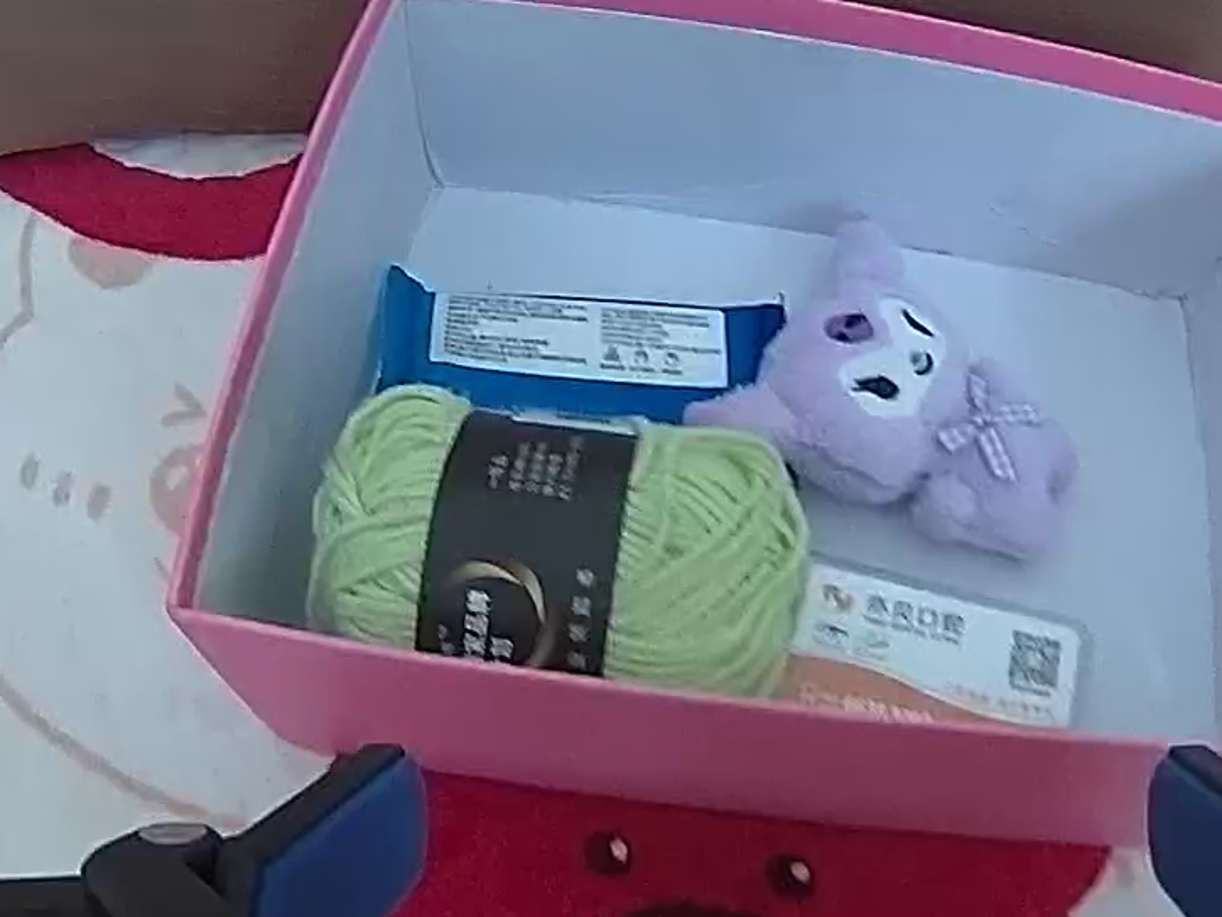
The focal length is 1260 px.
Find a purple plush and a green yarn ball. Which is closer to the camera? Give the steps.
Purple plush: pixel (900, 407), depth ≈ 36.1 cm
Green yarn ball: pixel (562, 542), depth ≈ 27.4 cm
Compare the depths: 27.4 < 36.1
Closer to the camera: green yarn ball
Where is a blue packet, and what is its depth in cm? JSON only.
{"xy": [579, 340], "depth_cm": 38.0}
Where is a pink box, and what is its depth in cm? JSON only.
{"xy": [630, 728], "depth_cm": 27.1}
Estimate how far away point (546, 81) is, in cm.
37.4
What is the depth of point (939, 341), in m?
0.379
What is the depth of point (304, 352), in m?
0.309
